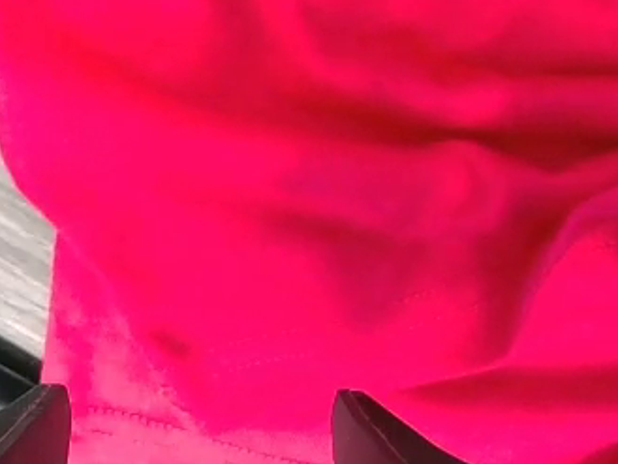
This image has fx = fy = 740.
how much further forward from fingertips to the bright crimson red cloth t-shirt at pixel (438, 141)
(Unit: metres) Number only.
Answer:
0.035
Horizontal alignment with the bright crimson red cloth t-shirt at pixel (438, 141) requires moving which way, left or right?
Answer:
right
